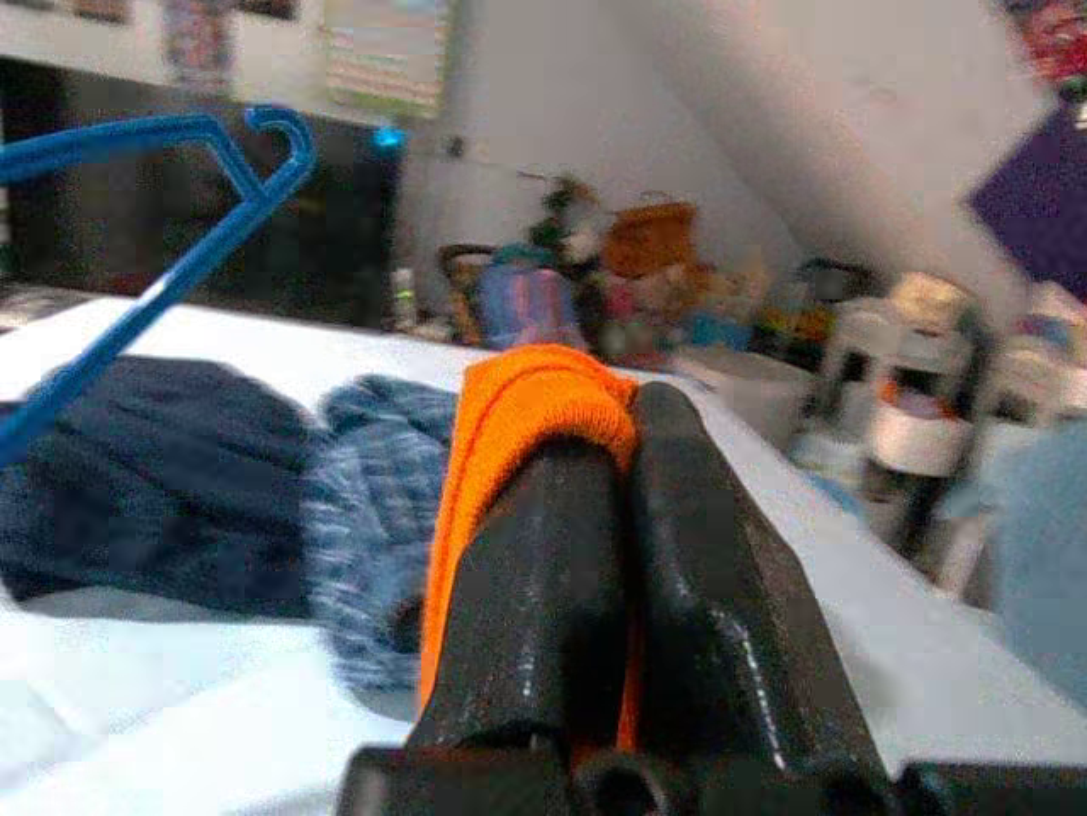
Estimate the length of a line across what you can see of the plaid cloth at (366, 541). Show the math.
Physical size ≈ 16.0 cm
Edge pixels: (347, 684), (389, 378)
Size in pixels = sqrt((389 - 347)^2 + (684 - 378)^2) = 309 px
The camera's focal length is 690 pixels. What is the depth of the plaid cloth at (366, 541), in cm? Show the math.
Depth = focal length * physical size / size in pixels = 690 * 16.0 / 309 = 35.7 cm
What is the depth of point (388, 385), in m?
0.39
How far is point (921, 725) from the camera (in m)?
0.36
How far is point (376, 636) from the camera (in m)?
0.30
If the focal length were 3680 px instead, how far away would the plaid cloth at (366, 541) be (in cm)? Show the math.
Depth = focal length * physical size / size in pixels = 3680 * 16.0 / 309 = 190.6 cm
